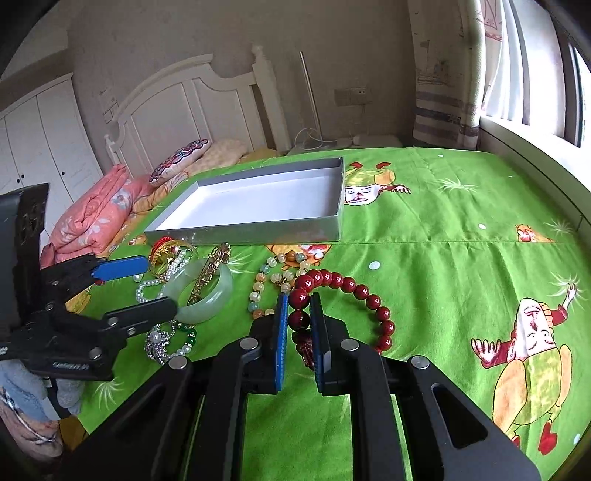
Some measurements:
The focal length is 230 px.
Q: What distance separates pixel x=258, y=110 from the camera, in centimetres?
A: 99.5 centimetres
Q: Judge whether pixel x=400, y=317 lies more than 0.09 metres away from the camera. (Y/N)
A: Y
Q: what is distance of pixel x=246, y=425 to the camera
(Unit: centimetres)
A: 11.5 centimetres
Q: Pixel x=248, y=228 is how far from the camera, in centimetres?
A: 24.4 centimetres
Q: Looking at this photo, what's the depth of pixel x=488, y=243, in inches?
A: 6.9 inches
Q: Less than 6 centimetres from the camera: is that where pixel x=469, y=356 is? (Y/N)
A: N
